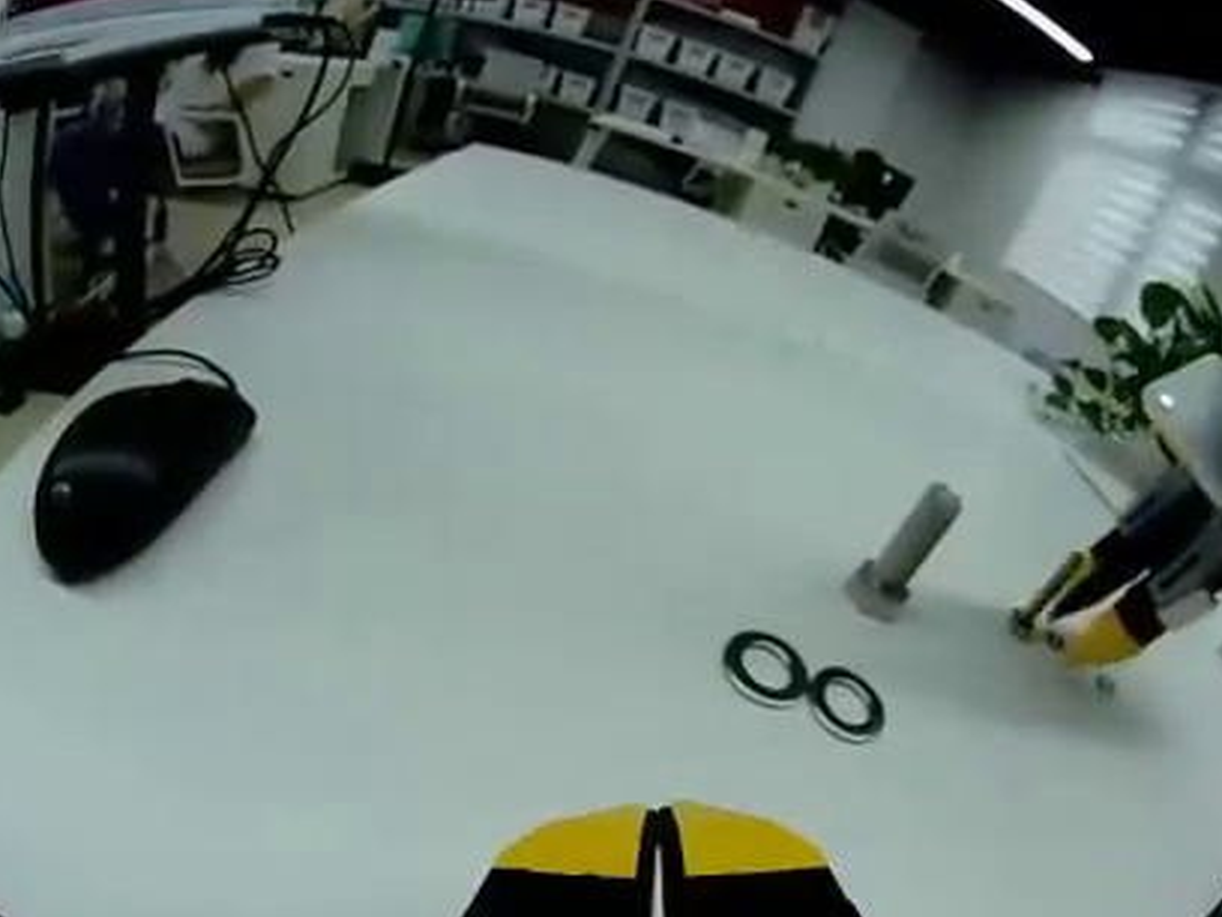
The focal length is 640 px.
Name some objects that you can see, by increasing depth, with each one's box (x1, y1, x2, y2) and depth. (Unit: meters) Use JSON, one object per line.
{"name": "black computer mouse", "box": [33, 381, 258, 584], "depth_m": 0.174}
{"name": "white storage box", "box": [791, 6, 836, 54], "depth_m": 3.925}
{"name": "white storage box", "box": [557, 72, 596, 108], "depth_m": 4.333}

